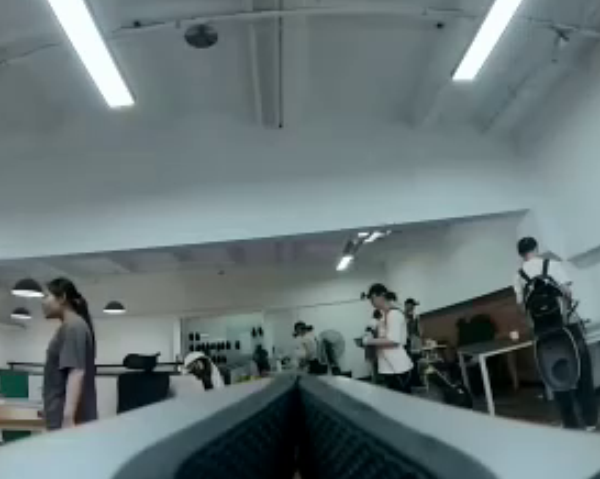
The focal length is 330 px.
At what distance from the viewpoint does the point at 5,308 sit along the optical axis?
15.865ft

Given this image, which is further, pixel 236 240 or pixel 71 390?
pixel 236 240

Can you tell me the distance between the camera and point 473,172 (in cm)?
341.6

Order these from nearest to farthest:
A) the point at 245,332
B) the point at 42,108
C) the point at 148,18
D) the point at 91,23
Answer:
the point at 91,23
the point at 148,18
the point at 42,108
the point at 245,332

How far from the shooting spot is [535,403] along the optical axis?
10.372 ft

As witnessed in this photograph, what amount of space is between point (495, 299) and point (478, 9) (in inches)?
152.43

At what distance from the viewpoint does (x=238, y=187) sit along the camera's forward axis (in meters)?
3.218

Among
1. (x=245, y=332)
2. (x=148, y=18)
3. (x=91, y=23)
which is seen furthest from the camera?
(x=245, y=332)

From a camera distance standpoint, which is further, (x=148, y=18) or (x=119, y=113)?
(x=119, y=113)

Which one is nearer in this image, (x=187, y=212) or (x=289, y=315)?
(x=187, y=212)

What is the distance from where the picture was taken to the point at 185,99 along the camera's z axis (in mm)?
3114

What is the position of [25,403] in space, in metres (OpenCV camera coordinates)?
(-2.113, 1.316, 1.995)

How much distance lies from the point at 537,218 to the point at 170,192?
392.9cm

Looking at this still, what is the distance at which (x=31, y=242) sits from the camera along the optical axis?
2.901 m

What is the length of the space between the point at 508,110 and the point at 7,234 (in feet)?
18.565

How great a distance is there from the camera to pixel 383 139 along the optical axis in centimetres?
347.7

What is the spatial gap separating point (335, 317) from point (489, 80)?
4155 mm

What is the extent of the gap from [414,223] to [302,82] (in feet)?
5.788

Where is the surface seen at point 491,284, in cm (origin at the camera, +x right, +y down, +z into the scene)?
(284.6, 70.1, 456.7)

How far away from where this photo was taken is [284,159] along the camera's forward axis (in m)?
3.340

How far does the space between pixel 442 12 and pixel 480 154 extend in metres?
2.024

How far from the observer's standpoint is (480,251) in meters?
4.752

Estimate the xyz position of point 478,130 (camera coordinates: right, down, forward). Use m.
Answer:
(2.147, -1.283, 3.581)
